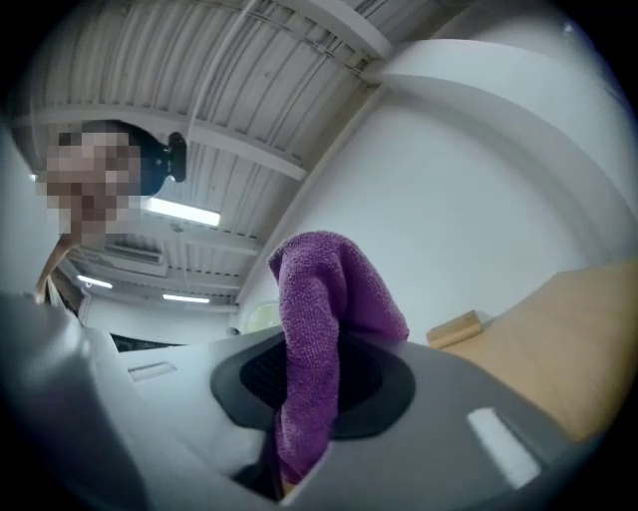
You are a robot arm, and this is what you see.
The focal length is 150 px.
Query: Work out how far the point at (202, 229) is from the camera's viewpoint.
[a] 1.13 m [b] 2.08 m
Result: b
Query: Next: the point at (239, 229) or the point at (322, 213), which is closer to the camera?
[a] the point at (322, 213) [b] the point at (239, 229)
Result: a
Query: how far between the point at (201, 200) and the point at (322, 213)
[a] 2.55 m [b] 1.69 m [c] 3.87 m [d] 5.87 m
Result: b
Query: How far is the point at (324, 199) from me, looking through this camera?
[a] 2.51 m [b] 1.43 m [c] 4.42 m [d] 0.81 m
Result: b
Query: Compare the depth of the point at (201, 200) and the point at (330, 207); which is closer to the camera?
[a] the point at (330, 207) [b] the point at (201, 200)
Result: a
Query: Give the depth of the point at (310, 159) relative to the camera.
[a] 0.56 m [b] 0.34 m [c] 0.93 m [d] 1.56 m
Result: d
Query: In the actual world, the point at (202, 229) is how far from the point at (330, 207)?
[a] 6.00 m [b] 2.09 m [c] 2.97 m [d] 4.22 m
Result: b
